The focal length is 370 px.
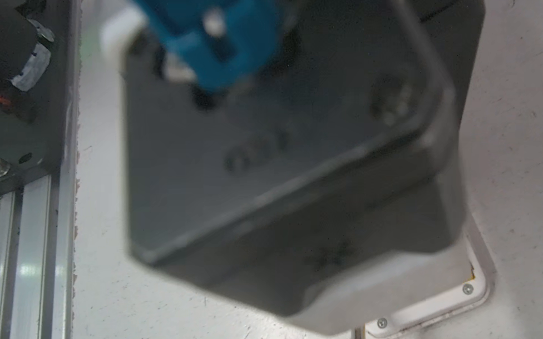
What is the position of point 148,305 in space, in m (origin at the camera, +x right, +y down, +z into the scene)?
(-0.063, 0.069, 0.206)

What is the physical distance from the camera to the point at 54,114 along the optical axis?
0.993 feet

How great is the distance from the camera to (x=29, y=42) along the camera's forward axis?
32.3cm

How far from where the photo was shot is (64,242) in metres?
0.254

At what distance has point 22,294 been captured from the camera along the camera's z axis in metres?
0.248

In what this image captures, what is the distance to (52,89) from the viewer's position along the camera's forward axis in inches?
12.41

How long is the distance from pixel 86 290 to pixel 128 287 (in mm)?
29

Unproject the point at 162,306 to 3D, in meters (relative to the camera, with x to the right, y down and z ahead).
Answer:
(-0.055, 0.069, 0.201)

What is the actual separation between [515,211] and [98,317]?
219 millimetres

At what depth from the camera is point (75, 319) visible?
22.2cm

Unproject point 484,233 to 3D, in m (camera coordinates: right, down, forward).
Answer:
(0.093, 0.026, 0.146)

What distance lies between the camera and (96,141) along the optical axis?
0.285 metres

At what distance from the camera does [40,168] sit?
283mm

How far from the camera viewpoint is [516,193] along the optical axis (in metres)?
0.148
